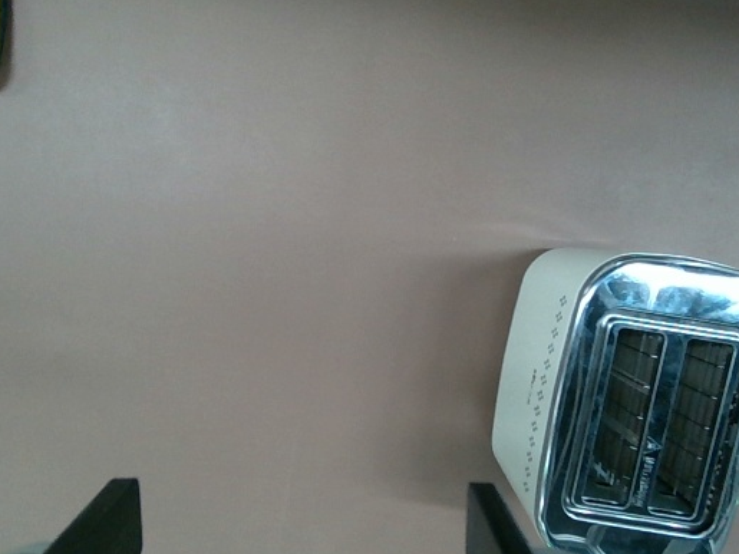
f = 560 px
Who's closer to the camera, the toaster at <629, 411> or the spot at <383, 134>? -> The toaster at <629, 411>.
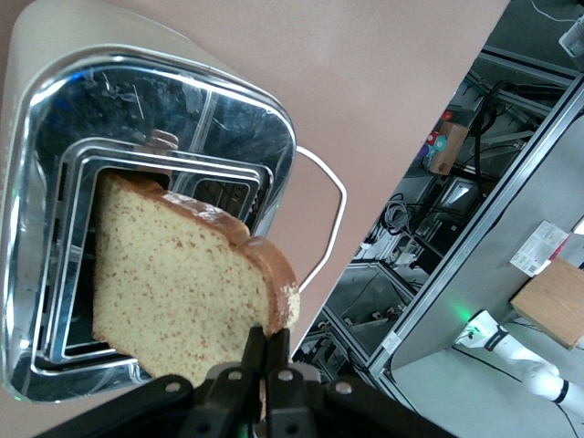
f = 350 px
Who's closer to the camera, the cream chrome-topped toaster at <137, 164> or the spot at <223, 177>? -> The cream chrome-topped toaster at <137, 164>.
